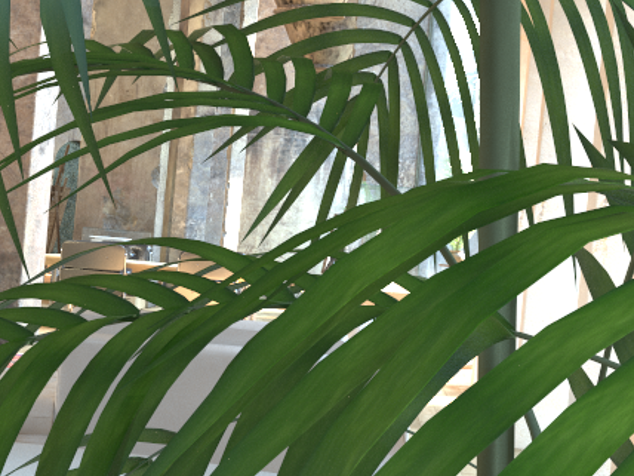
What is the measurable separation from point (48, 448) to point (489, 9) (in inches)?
14.1

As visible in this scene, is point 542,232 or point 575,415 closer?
point 575,415

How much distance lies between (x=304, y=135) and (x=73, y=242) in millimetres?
11689

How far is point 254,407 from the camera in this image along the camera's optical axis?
48 centimetres

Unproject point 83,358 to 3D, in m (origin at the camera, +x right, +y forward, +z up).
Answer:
(-0.89, 4.92, -0.46)

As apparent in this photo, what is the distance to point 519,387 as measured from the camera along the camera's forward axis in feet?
1.07

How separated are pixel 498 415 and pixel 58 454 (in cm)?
21

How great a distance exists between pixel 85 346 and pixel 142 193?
1252cm

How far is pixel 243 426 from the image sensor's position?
477 millimetres

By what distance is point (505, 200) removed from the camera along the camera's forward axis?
0.39 metres

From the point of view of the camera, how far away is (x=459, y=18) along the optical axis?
4584cm

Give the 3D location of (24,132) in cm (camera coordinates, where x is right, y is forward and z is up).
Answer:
(-235, 1036, 84)

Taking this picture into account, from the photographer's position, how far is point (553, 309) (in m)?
7.35

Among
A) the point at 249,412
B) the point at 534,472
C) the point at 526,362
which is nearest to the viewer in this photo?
the point at 534,472

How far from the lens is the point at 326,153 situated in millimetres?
1376

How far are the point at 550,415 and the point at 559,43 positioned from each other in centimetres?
207

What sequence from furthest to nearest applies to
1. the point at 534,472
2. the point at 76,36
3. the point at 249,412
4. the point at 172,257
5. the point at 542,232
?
1. the point at 172,257
2. the point at 76,36
3. the point at 249,412
4. the point at 542,232
5. the point at 534,472

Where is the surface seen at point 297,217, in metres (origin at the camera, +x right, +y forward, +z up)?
(-0.37, 23.74, 0.37)

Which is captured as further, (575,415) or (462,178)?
(462,178)

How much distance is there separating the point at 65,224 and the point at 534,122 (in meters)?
17.5

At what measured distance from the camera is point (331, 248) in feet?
1.39

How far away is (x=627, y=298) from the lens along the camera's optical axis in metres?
0.36

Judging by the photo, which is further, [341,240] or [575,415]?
[341,240]
